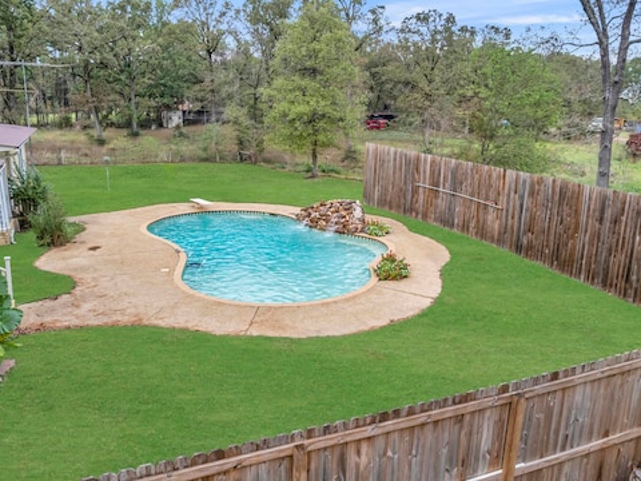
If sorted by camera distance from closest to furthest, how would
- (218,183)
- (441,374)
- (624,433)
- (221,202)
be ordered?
(624,433) < (441,374) < (221,202) < (218,183)

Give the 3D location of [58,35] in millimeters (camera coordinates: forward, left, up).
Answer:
(36211, 17191, 13434)

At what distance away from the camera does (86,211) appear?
17.9 meters

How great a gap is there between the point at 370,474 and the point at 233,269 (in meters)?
10.0

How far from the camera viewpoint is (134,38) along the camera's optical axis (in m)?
38.4

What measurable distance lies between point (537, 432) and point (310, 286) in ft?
26.9

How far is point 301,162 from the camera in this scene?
29.5m

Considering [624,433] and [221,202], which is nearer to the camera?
[624,433]

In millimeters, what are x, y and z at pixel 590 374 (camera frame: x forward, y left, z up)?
(4855, -2256, -1122)

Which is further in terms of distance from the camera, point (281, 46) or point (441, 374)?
point (281, 46)

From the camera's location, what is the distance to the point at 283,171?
1077 inches

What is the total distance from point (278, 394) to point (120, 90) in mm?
39174

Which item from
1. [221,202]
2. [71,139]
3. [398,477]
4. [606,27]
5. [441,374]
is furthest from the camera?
[71,139]

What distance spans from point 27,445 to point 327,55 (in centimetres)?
2110

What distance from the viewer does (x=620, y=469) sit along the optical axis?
5399 mm

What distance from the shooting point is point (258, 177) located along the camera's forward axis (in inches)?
1017

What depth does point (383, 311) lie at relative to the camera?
10.2m

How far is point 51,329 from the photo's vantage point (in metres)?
8.88

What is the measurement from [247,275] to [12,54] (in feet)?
89.6

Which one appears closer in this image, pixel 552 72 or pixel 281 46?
pixel 552 72

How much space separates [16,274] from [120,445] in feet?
23.9

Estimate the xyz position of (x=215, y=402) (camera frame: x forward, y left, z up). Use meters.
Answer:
(6.76, 1.27, -1.96)

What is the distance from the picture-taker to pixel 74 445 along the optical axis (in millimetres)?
5749
